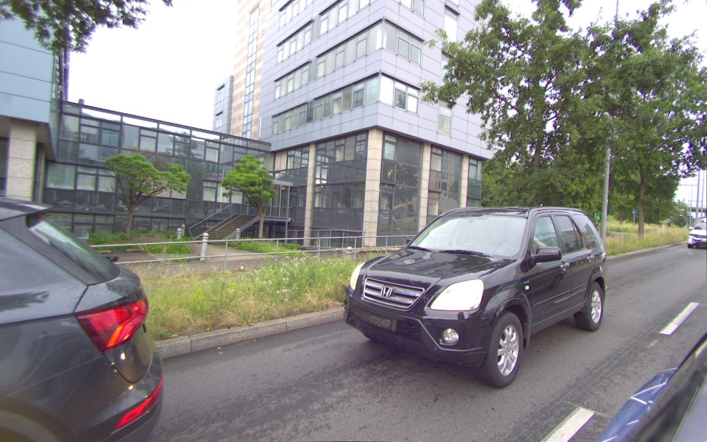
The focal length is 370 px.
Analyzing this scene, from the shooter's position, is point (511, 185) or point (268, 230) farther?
point (268, 230)

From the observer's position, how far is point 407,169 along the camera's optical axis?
26.1 m

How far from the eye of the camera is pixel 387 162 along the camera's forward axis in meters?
24.9

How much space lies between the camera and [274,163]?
35.7 metres

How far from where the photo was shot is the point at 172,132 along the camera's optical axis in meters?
29.9

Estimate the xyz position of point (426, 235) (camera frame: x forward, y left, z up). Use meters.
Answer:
(4.92, -1.05, -0.25)

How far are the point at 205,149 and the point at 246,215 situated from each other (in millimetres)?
9295

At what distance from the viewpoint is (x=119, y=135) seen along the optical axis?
27.8 meters

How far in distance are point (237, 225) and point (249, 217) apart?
5.90 ft

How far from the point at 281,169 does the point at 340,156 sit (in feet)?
28.0

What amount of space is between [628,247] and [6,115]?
976 inches

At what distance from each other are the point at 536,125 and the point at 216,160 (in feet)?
90.0

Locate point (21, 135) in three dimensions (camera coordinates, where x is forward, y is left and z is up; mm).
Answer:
(13363, 11966, 2869)

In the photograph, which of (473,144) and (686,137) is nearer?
(686,137)

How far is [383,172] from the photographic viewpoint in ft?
81.0

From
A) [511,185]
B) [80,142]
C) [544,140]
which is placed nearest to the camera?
[511,185]

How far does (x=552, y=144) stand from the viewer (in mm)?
12915

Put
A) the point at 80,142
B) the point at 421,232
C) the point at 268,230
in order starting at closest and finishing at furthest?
the point at 421,232
the point at 80,142
the point at 268,230

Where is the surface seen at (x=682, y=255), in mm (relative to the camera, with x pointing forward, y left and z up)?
(15634, -14265, -1581)

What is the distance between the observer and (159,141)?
113 ft

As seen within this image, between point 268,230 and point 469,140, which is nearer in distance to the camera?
point 469,140

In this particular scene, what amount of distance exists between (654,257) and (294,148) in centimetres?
2606

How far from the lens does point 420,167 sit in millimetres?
26912
